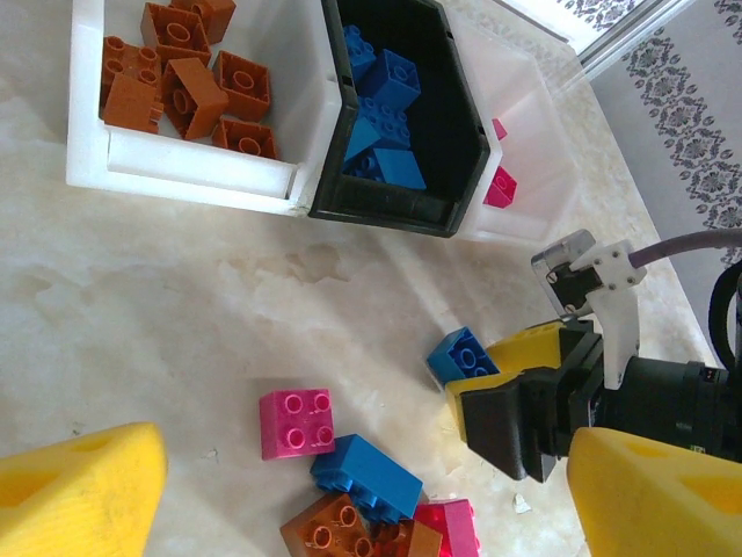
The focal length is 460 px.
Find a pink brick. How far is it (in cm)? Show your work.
Location: (295, 417)
Opposite edges: (260, 426), (332, 420)
Span in pixels = √((332 − 260)² + (426 − 420)²) = 72 px
Actual span ≈ 3.6 cm
Depth = focal length × actual span ÷ span in pixels = 460 × 3.6 ÷ 72 = 23.0 cm
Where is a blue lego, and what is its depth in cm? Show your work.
Location: (383, 487)
Opposite edges: (327, 453), (414, 510)
Span in pixels = √((414 − 327)² + (510 − 453)²) = 104 px
Actual span ≈ 5.2 cm
Depth = focal length × actual span ÷ span in pixels = 460 × 5.2 ÷ 104 = 23.0 cm
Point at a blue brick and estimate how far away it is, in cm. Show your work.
Location: (390, 81)
Opposite edges: (369, 70), (418, 94)
Span in pixels = √((418 − 369)² + (94 − 70)²) = 55 px
Actual span ≈ 4.2 cm
Depth = focal length × actual span ÷ span in pixels = 460 × 4.2 ÷ 55 = 35.1 cm
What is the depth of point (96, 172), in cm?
20.0
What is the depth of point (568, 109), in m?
0.646
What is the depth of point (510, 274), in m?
0.408
